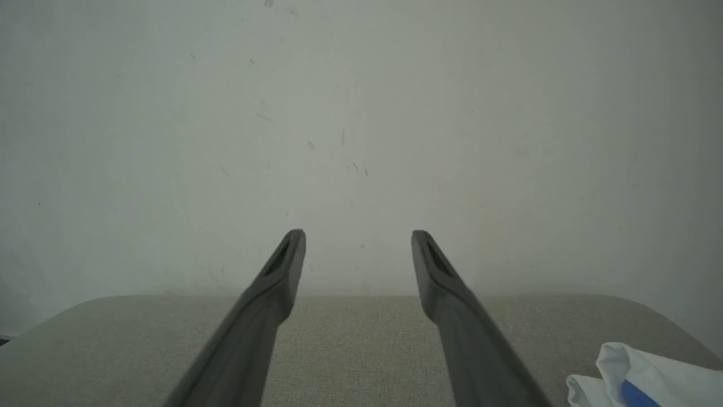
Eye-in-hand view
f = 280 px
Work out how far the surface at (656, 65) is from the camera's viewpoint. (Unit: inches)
approximately 14.9 in
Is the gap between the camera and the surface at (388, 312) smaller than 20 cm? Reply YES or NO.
NO
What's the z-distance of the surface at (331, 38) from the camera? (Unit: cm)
approximately 46.3 cm
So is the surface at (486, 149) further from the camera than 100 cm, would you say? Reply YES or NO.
NO
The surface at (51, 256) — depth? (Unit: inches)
approximately 31.4 in
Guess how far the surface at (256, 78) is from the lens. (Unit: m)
approximately 0.509 m
